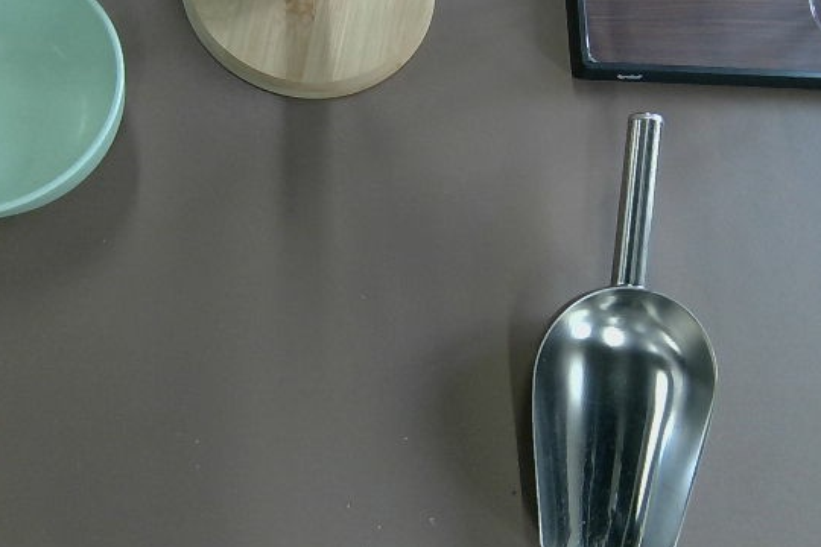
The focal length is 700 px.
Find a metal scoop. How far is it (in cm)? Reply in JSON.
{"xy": [624, 366], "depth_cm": 37.3}
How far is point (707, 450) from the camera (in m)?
0.39
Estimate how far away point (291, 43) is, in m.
0.40
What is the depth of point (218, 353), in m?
0.36
